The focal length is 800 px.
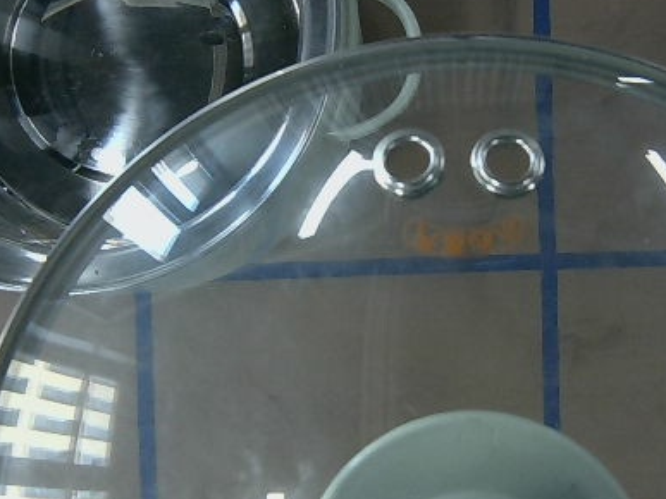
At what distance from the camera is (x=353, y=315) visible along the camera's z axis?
40.4cm

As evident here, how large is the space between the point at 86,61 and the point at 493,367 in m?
0.281

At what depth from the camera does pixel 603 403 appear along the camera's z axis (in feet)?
1.498

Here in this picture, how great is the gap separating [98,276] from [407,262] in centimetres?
22.1

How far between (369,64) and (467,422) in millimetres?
96

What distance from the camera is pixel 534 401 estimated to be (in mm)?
462

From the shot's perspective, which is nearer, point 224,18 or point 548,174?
point 548,174

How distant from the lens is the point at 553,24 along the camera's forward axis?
458 millimetres

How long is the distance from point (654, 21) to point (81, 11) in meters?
0.321

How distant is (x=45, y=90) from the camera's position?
44.1cm

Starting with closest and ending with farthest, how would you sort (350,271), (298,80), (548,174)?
(298,80)
(548,174)
(350,271)

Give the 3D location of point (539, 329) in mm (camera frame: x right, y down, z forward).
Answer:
(121, 47, 457)

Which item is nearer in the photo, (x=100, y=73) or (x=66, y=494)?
(x=66, y=494)

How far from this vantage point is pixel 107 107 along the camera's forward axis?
44.1cm

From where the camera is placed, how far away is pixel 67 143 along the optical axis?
0.441 metres

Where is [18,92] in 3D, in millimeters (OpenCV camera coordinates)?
(-165, -83, 439)

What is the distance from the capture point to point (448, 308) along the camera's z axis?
0.448 meters

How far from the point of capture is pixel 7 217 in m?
0.406

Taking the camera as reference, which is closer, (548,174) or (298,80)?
(298,80)

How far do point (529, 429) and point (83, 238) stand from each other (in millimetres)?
125

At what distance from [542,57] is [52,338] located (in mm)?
146

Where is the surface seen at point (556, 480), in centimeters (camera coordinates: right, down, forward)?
(4.2, 4.3, 14.5)

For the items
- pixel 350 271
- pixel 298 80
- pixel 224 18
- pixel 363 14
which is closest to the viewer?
pixel 298 80
